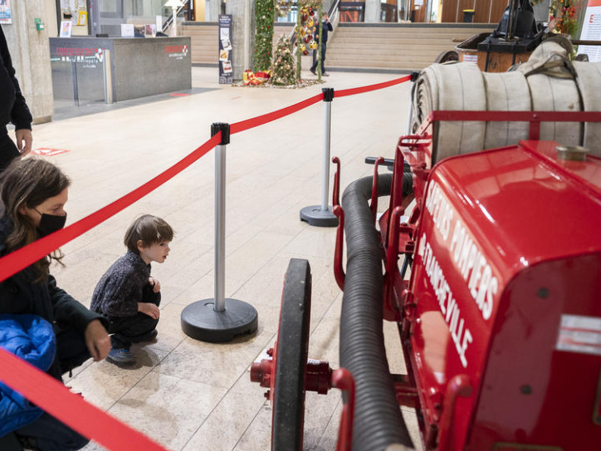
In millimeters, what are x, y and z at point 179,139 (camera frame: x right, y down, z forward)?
(-1585, -1132, 8490)

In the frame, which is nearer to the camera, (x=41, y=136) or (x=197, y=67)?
(x=41, y=136)

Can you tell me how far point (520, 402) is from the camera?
1345 millimetres

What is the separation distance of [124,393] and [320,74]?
1524 cm

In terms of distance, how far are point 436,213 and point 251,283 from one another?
1.89 m

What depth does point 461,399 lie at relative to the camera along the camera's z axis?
1.47 metres

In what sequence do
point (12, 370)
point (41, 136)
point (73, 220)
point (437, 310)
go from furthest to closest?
1. point (41, 136)
2. point (73, 220)
3. point (437, 310)
4. point (12, 370)

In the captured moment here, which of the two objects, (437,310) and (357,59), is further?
(357,59)

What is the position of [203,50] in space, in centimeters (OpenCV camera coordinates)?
(-360, -651, 2414)

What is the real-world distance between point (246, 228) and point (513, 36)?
3.10 meters

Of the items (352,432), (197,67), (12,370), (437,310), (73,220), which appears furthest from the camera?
(197,67)

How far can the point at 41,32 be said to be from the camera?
8952 mm

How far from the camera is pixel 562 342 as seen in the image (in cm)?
129

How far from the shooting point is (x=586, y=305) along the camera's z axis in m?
1.27

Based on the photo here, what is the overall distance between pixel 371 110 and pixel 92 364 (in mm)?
9392

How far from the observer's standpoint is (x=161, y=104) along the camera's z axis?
39.3 feet

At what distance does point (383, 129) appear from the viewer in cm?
947

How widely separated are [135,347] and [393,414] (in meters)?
1.76

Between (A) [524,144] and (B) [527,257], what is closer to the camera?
(B) [527,257]

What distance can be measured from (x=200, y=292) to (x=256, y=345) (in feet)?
2.34

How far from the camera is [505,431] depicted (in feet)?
4.50

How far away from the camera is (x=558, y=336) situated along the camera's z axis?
1.29 meters

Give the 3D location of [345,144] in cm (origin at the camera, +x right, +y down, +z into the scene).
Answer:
(56, -102, 828)
